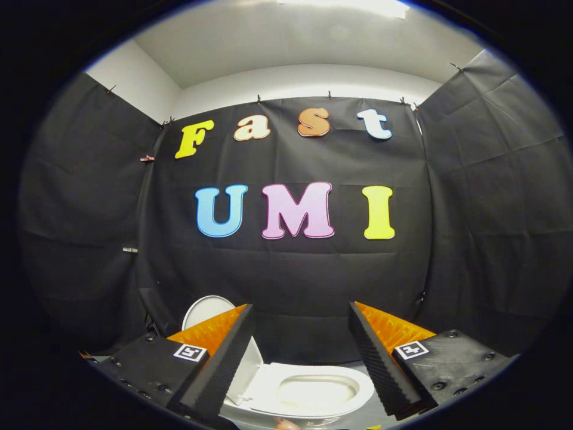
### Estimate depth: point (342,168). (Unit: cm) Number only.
99.7

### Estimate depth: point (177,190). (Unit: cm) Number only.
116.3

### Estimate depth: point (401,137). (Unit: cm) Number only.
98.4

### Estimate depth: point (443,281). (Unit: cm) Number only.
71.2

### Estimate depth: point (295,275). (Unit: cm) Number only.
89.1

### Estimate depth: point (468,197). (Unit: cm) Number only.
62.3

